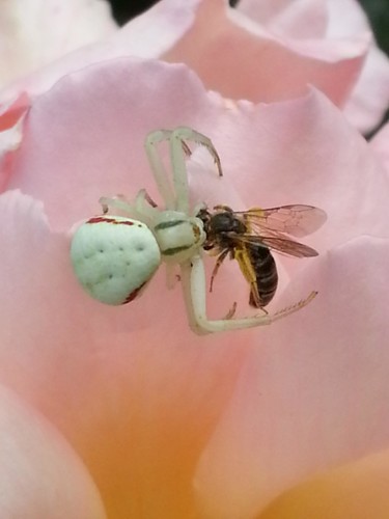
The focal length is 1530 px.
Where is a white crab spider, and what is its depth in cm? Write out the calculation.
Location: (154, 241)
Opposite edges: (147, 135), (193, 330)
Apparent size = sqrt((193 - 147)^2 + (330 - 135)^2) = 200 px
Actual size: about 1.4 cm
Depth = focal length * actual size / apparent size = 1530 * 1.4 / 200 = 10.7 cm
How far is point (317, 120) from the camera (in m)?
0.10
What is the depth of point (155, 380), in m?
0.10
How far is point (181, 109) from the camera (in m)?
0.10
